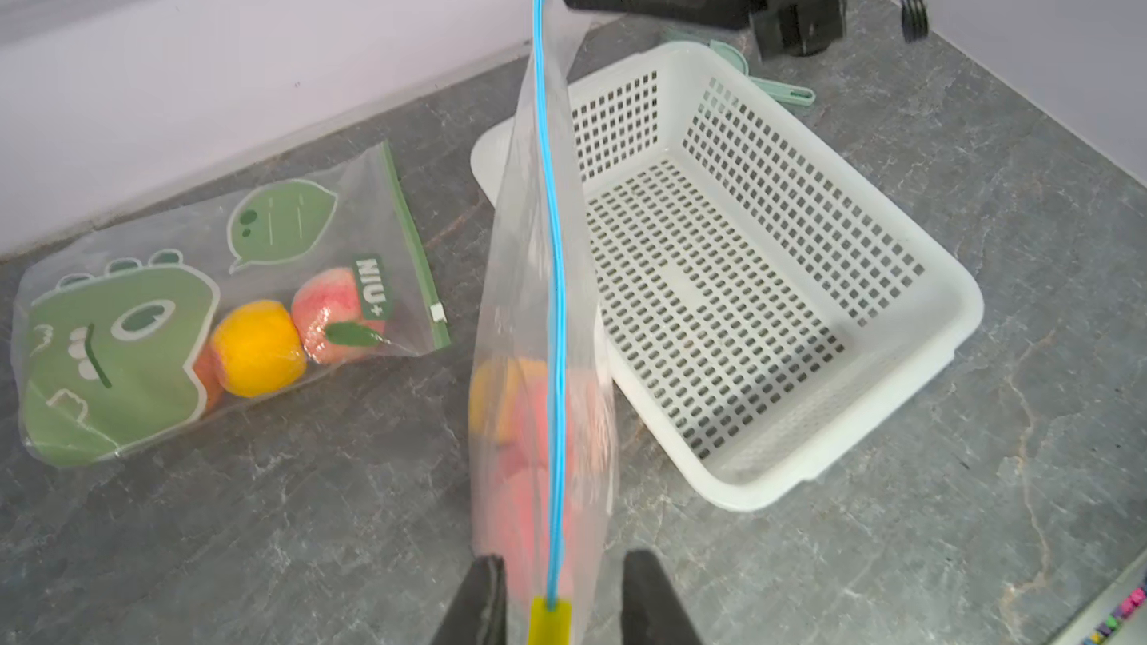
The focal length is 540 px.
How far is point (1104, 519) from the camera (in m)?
0.41
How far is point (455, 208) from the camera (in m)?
0.57
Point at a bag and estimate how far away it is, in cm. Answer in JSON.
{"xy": [208, 304], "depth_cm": 43.4}
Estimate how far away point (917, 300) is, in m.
0.42
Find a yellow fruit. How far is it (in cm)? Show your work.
Location: (256, 344)
Endpoints: (242, 305), (271, 392)
Size in pixels = sqrt((271 - 242)^2 + (392 - 305)^2) = 92 px
True size ≈ 7.0 cm
Distance = focal length * true size / size in pixels = 540 * 7.0 / 92 = 41.1 cm
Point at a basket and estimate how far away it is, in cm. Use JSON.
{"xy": [789, 308], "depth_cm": 49.7}
